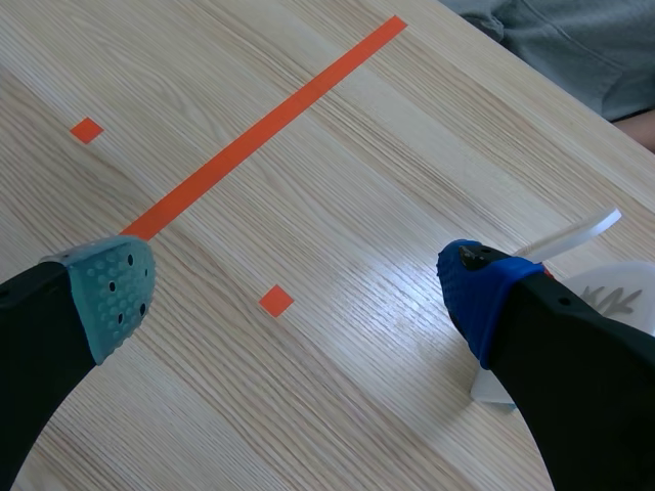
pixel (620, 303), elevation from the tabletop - 132 millimeters
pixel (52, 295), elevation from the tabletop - 225 millimeters
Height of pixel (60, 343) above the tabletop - 218 millimeters
